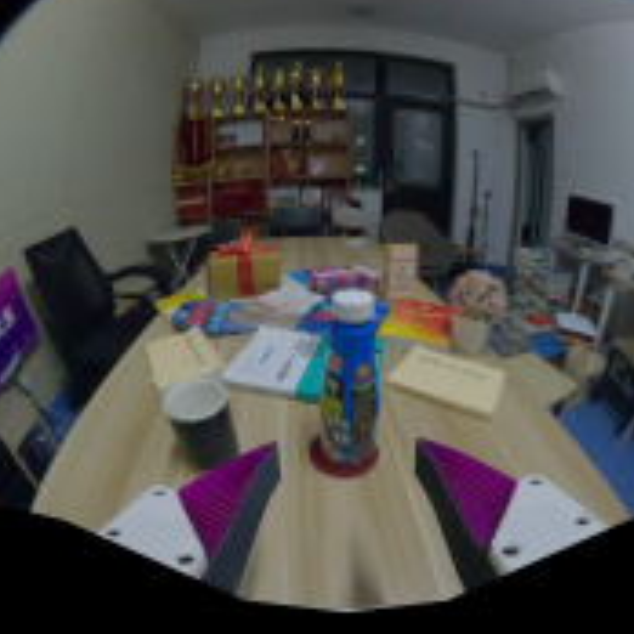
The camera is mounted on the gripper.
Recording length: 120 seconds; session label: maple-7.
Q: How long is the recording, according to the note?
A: 120 seconds
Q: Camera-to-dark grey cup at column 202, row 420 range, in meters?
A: About 0.325 m
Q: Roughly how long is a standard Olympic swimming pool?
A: 50 metres
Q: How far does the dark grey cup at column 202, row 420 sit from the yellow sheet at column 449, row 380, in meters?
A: About 0.386 m
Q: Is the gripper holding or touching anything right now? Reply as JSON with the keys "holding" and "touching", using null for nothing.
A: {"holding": null, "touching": null}
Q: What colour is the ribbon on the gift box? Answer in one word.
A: Red
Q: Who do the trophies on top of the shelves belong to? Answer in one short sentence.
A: I can't tell from the photo who owns the trophies.
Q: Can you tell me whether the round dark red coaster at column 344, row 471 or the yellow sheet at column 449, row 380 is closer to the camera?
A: The round dark red coaster
